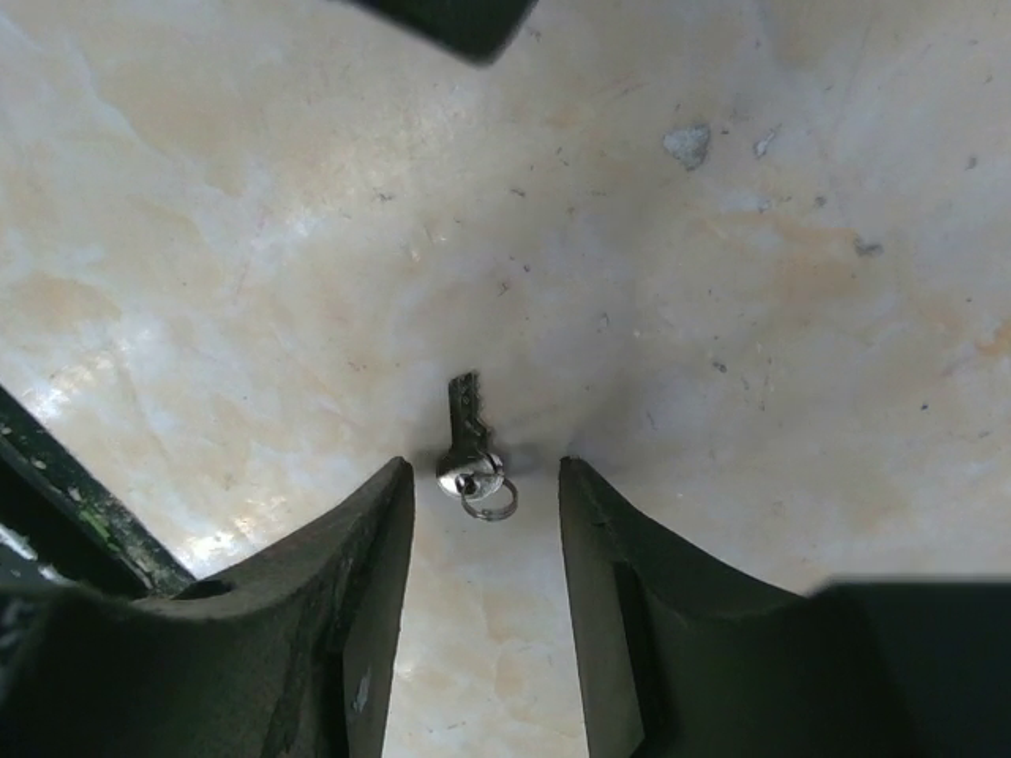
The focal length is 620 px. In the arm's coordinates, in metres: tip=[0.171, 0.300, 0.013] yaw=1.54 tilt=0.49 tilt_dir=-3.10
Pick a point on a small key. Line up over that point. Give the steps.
Small key: pixel (471, 472)
Going straight down, the gripper lands at: (490, 462)
Offset right in the picture ≈ -0.005 m
Offset up in the picture ≈ -0.003 m
Picture right, in the arm's axes = (cos(yaw), sin(yaw)) = (cos(1.54), sin(1.54)) = (0.031, 1.000)
Picture up, in the arm's axes = (-sin(yaw), cos(yaw)) = (-1.000, 0.031)
Move = offset right · picture right + offset up · picture up = -0.005 · (0.031, 1.000) + (-0.003) · (-1.000, 0.031) = (0.003, -0.005) m
New position = tip + move = (0.171, 0.300) + (0.003, -0.005) = (0.174, 0.295) m
Length of the move = √(0.003² + (-0.005)²) = 0.006 m
Lined up before the move (within 0.02 m)? 0.006 < 0.02, so yes
